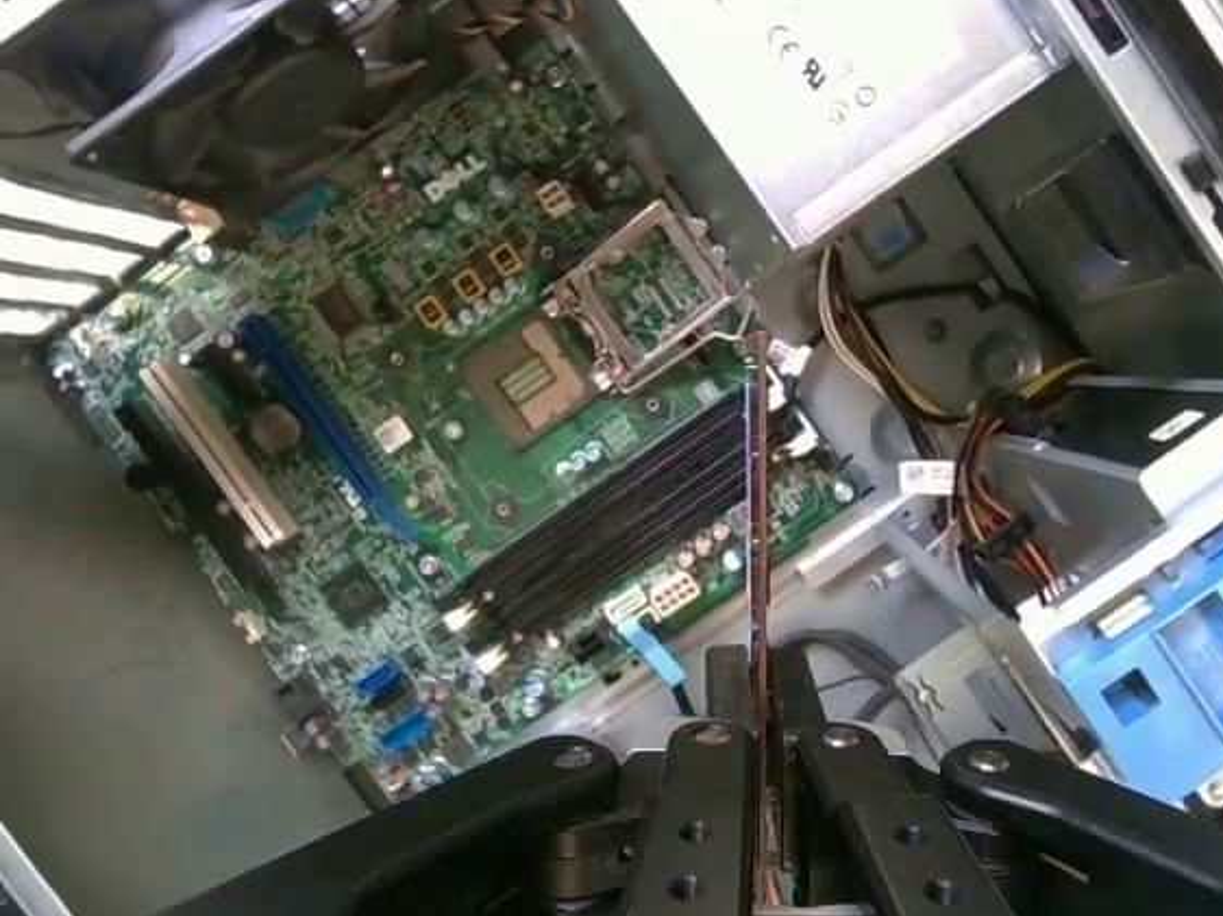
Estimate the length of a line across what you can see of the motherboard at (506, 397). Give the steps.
True size ≈ 24.8 cm
Opposite edges: (213, 583), (720, 262)
Size in the image = sqrt((720 - 213)^2 + (583 - 262)^2) = 600 px
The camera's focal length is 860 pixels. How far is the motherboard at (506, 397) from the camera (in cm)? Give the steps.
Distance = focal length * true size / size in the image = 860 * 24.8 / 600 = 35.5 cm
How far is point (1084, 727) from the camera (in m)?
0.209
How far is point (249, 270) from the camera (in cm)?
34.9
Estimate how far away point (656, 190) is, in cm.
35.0
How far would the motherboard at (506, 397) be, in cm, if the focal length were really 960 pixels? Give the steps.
Distance = focal length * true size / size in the image = 960 * 24.8 / 600 = 39.7 cm
